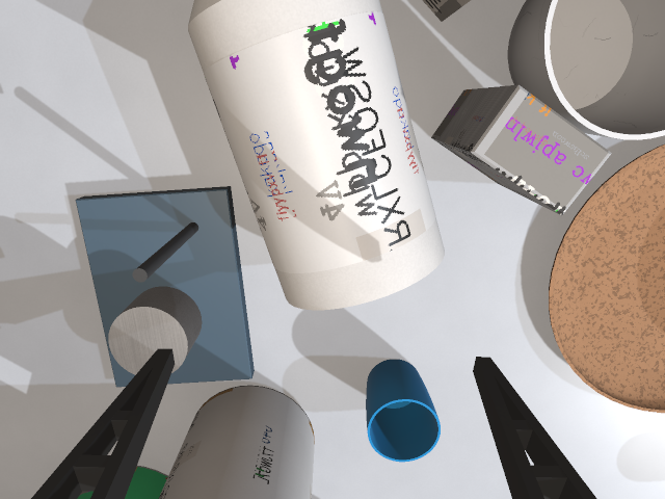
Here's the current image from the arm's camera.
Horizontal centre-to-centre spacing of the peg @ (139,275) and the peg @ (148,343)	4.9 centimetres
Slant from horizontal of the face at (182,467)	89°
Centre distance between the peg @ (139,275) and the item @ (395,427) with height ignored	12.8 centimetres
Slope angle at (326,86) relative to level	14°
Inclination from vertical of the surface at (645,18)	16°
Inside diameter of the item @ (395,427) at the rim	3.0 centimetres
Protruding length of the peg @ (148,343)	2.5 centimetres
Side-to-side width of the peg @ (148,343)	3.5 centimetres
